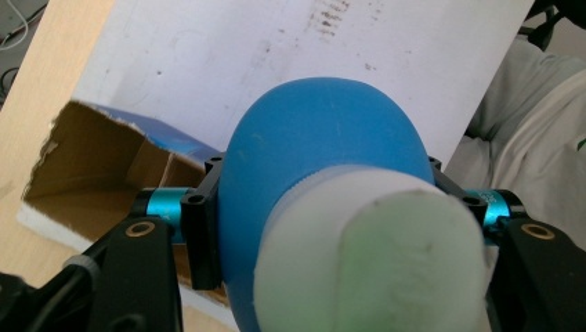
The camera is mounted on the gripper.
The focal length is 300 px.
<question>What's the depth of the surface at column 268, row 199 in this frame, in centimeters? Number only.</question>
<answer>7.5</answer>
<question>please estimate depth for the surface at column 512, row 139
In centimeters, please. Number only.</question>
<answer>51.6</answer>
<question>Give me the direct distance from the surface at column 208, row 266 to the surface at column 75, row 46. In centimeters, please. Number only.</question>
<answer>46.0</answer>
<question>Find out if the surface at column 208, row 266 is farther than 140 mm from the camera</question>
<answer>no</answer>
